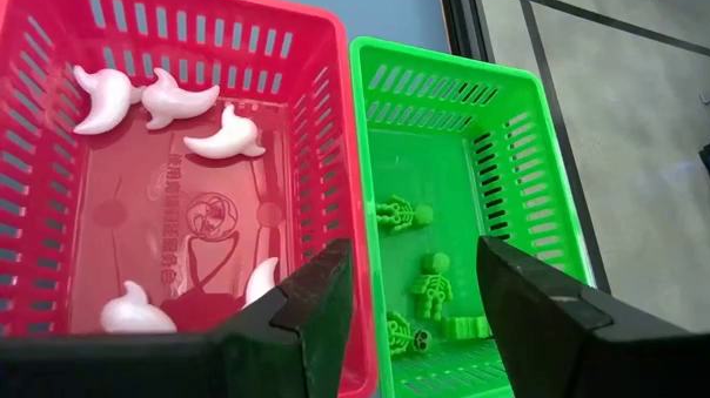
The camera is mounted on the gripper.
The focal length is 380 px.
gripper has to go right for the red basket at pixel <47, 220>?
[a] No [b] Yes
a
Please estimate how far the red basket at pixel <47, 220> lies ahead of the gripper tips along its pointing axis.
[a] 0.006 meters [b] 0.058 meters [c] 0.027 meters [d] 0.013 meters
c
